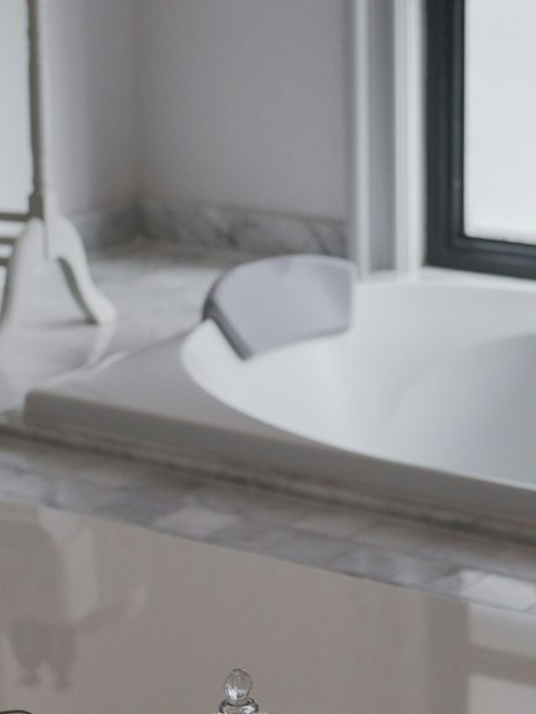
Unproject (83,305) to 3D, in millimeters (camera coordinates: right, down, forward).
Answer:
(-399, -111, 4140)

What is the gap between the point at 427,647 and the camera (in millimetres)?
1469

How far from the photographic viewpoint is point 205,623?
1.53 meters

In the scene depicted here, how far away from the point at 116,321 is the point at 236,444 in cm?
111

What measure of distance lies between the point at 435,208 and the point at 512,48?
423 millimetres

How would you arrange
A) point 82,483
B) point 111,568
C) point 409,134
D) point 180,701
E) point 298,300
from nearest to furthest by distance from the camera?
point 180,701, point 111,568, point 82,483, point 298,300, point 409,134

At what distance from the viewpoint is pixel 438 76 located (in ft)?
14.7

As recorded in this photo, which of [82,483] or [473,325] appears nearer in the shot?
[82,483]

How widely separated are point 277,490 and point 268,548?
26cm

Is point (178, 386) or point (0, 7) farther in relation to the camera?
point (0, 7)

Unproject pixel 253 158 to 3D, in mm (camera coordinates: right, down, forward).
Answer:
(-36, -496, 4736)

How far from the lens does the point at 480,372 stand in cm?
384

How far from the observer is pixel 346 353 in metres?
3.80

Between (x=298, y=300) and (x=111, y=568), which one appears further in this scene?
(x=298, y=300)

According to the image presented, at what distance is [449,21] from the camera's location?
4.45 metres

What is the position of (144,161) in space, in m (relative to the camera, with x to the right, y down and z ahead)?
(-0.32, -0.51, 4.97)

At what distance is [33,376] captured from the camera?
376 cm

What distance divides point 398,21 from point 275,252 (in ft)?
2.27

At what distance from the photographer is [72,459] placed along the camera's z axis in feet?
10.6

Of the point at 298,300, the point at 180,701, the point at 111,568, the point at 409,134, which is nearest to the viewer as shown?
the point at 180,701

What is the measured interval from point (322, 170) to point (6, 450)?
5.17ft

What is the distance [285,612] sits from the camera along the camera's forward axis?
1551 millimetres

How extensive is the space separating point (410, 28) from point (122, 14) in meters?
0.83
